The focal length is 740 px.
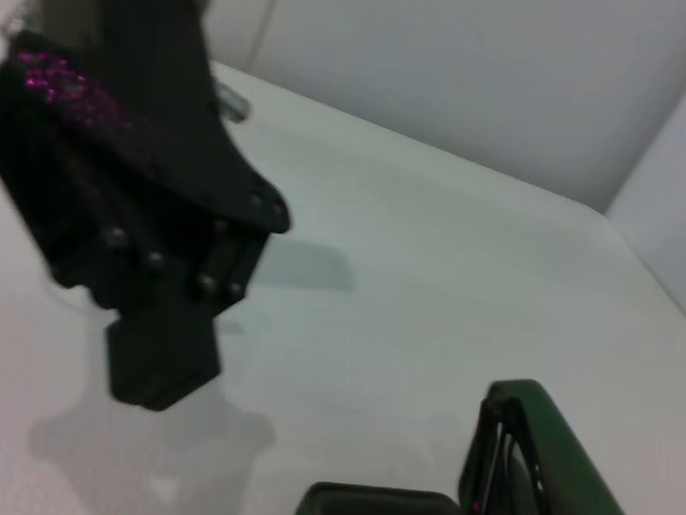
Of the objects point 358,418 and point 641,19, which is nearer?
point 358,418

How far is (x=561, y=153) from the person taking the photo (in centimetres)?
77.9

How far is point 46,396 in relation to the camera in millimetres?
282

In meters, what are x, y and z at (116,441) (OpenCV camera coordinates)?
(-0.083, 0.068, 0.279)

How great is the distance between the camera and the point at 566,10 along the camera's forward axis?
26.82 inches

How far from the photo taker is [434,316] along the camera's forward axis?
457 millimetres

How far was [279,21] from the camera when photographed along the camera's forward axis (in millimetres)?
650

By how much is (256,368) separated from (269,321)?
0.127 feet

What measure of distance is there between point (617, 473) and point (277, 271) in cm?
21.9

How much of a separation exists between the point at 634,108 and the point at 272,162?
42.3cm

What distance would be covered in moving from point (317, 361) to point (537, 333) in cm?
19.5

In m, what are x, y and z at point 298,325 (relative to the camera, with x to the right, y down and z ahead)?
(-0.023, 0.035, 0.387)

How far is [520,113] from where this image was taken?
0.742m

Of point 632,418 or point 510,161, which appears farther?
point 510,161

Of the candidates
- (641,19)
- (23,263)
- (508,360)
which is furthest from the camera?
(641,19)

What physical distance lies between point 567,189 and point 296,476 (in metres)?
0.593

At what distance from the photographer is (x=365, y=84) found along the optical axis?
69.8 centimetres

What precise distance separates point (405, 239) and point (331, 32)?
23.6cm

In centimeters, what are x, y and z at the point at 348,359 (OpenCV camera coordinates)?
(0.3, 5.3, 38.3)

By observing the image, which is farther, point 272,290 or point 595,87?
point 595,87

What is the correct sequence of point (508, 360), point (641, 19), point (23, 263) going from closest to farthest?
point (23, 263) → point (508, 360) → point (641, 19)

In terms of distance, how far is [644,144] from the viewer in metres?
0.787

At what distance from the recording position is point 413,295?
1.533 feet
